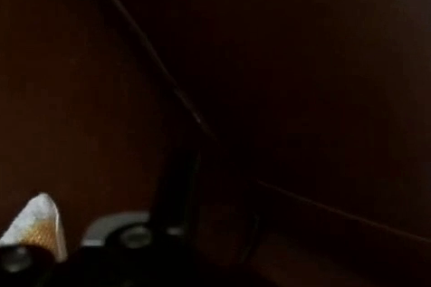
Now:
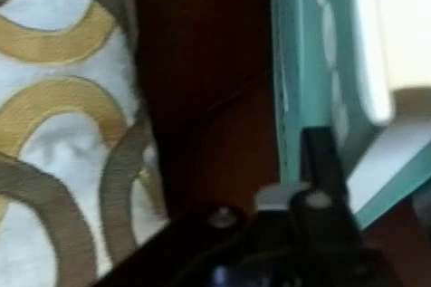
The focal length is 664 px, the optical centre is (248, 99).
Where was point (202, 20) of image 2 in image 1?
hidden
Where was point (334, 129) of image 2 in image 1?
moved
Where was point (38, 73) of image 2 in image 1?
out of view
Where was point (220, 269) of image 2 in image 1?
on the gripper
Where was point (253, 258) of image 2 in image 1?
on the gripper
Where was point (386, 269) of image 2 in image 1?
on the gripper
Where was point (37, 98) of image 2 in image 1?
out of view
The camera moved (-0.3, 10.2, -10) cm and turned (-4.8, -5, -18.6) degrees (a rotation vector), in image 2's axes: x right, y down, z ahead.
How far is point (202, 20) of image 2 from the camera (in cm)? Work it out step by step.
Match in image 1: hidden, so can't triangulate
Depth by eye: about 52.1 cm
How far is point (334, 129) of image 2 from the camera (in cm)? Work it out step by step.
Match in image 1: it moved, so can't triangulate
Depth by eye: about 16.5 cm
